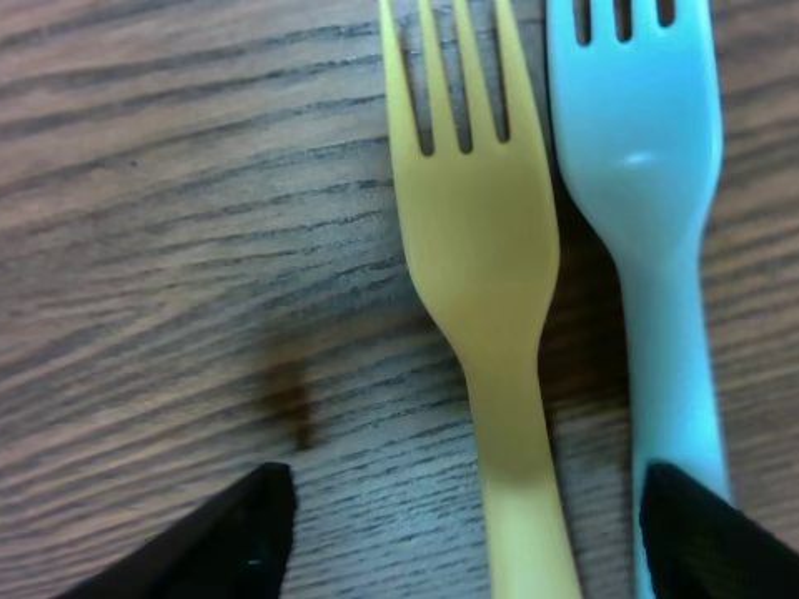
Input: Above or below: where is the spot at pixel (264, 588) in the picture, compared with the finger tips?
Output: below
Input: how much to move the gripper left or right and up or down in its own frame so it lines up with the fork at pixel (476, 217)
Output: 0.1 in to the right, 1.8 in up
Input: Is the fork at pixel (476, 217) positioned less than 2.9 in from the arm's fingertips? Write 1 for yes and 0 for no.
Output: 1
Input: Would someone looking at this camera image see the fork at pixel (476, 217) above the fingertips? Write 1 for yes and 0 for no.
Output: 1
